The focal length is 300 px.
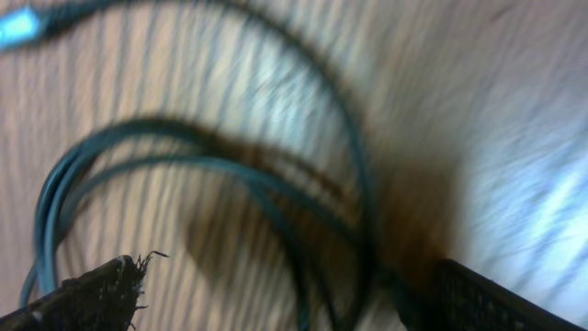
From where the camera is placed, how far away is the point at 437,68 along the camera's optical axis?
8.2 cm

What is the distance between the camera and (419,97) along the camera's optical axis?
8.5 cm

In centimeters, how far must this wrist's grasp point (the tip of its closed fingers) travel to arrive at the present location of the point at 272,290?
2.7

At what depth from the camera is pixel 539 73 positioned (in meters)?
0.08

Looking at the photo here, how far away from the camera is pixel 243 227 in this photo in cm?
11.3

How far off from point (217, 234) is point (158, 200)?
28 mm

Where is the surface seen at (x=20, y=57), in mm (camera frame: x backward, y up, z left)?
(-120, 43, 110)

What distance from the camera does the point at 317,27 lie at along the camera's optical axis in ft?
0.28

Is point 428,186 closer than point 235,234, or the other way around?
point 428,186

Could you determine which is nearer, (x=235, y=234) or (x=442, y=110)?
(x=442, y=110)

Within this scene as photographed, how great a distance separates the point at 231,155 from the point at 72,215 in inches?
3.52

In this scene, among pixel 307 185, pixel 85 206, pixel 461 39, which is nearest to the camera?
pixel 461 39

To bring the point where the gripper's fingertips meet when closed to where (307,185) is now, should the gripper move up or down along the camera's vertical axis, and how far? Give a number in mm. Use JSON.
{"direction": "up", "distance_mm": 28}

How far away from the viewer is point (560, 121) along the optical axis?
0.253 ft

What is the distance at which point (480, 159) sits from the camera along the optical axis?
0.09 meters

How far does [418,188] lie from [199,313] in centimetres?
10.6

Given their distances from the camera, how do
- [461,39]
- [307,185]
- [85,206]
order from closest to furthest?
[461,39] < [307,185] < [85,206]

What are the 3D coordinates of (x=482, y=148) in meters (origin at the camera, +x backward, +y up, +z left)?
(-0.084, 0.004, -0.054)

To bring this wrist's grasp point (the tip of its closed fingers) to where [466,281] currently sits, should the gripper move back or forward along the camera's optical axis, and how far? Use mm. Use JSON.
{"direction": "back", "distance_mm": 17}

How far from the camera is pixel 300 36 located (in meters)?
0.09

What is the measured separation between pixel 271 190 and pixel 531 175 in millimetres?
78

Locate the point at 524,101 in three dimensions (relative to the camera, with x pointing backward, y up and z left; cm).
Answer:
(-7.8, 1.6, -6.2)

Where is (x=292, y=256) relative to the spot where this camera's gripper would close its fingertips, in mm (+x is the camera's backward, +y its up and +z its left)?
(-15, 1, -1)

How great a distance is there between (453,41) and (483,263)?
6.7 centimetres

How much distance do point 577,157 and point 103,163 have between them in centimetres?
16.0

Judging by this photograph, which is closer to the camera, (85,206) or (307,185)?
(307,185)

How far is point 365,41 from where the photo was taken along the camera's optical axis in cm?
8.5
